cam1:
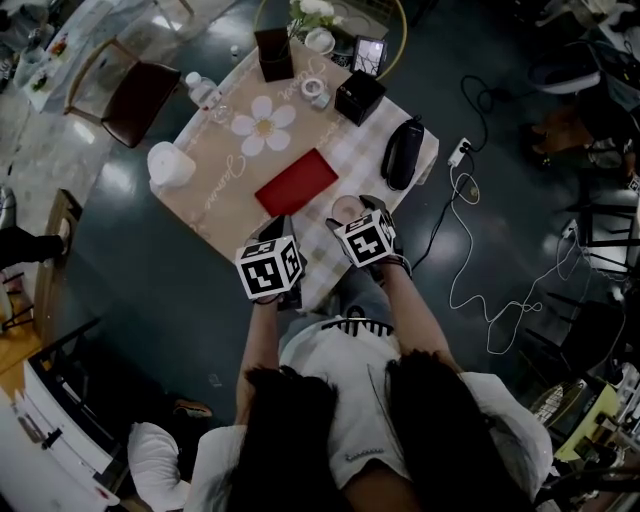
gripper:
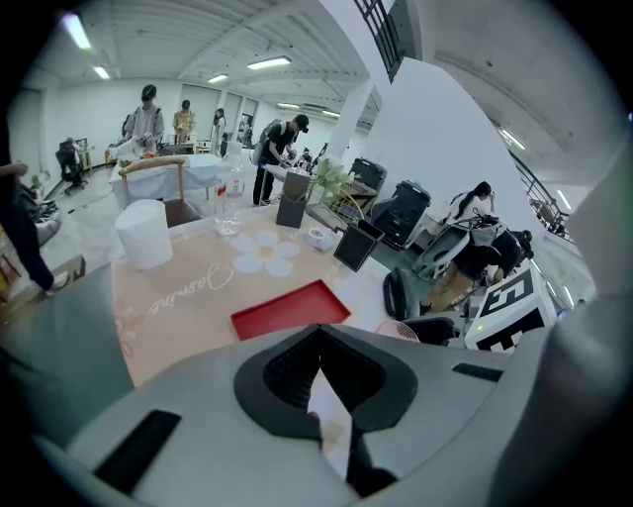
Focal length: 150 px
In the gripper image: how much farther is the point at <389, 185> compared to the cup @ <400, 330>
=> 2.333 m.
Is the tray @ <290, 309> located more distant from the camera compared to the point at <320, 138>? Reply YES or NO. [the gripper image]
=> NO.
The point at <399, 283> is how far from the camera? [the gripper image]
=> 0.368 m.
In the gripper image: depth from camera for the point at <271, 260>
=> 0.341 m.
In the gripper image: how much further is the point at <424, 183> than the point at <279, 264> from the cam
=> 1.882 m.
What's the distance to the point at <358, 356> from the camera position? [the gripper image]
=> 0.068 m.
